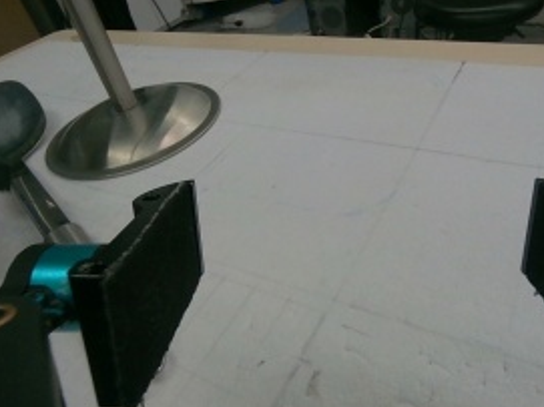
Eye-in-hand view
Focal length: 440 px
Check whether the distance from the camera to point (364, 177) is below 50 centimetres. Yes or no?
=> yes
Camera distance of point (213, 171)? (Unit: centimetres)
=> 30 centimetres
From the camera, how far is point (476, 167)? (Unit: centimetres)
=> 24 centimetres
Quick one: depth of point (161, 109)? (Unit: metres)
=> 0.37 metres
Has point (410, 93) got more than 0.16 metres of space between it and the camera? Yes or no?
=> yes
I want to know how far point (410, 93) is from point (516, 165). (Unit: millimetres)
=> 113 millimetres
